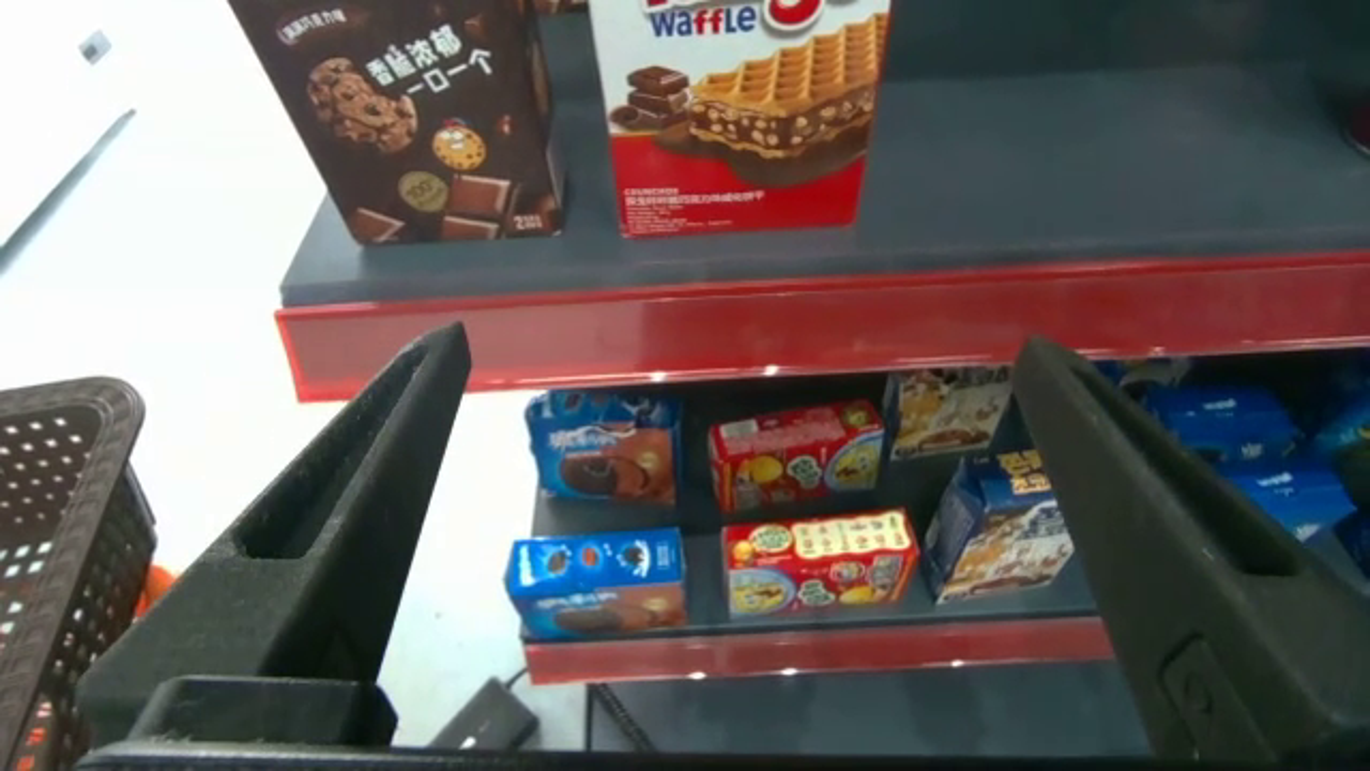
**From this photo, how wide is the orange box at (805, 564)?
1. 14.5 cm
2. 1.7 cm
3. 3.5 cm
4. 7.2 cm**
4

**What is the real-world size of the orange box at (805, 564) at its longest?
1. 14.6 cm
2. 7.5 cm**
1

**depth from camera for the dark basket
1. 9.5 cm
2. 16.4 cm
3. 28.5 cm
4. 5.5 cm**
3

